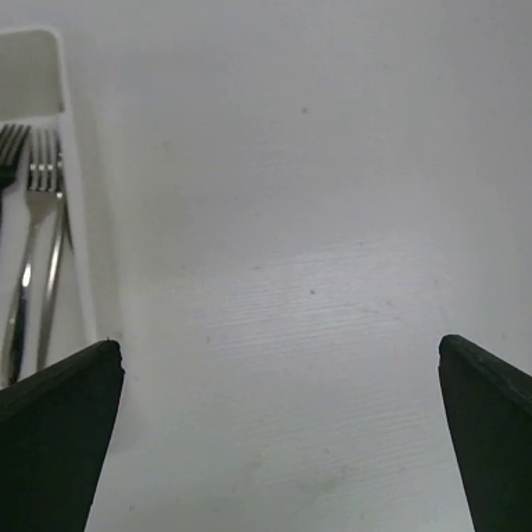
sideways move to the black fork at (4, 153) (inches): left 8.8
end effector approach distance the black fork at (4, 153) (inches): 10.6
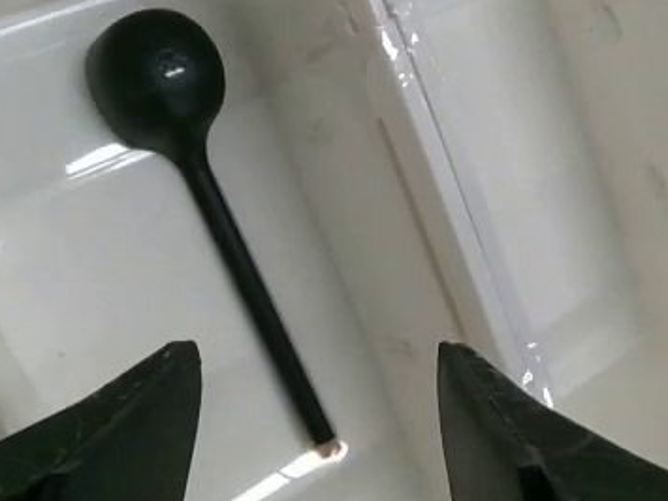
sideways move to the black spoon at (155, 68) (inches): left 2.1
end effector approach distance the black spoon at (155, 68) (inches): 4.7
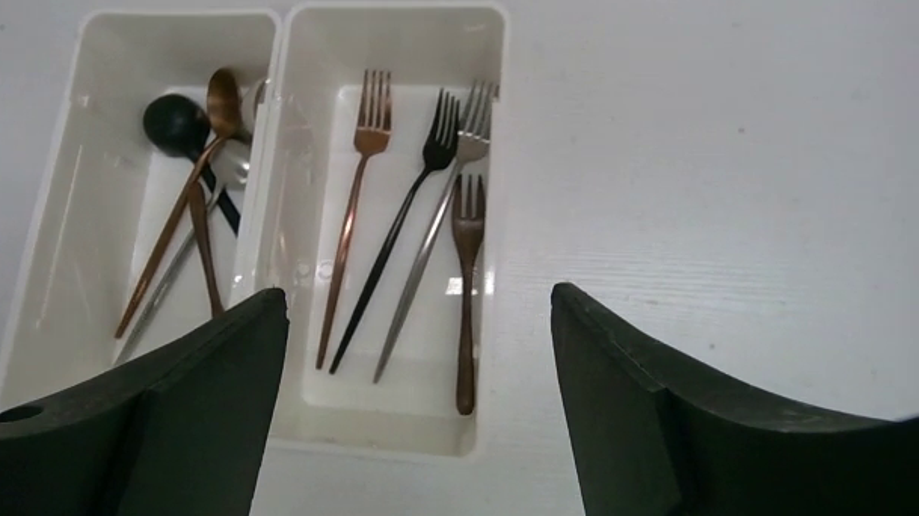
sideways move to the brown fork at (468, 202) (inches): right 1.1
end effector approach distance the container at (433, 44) (inches): 10.6
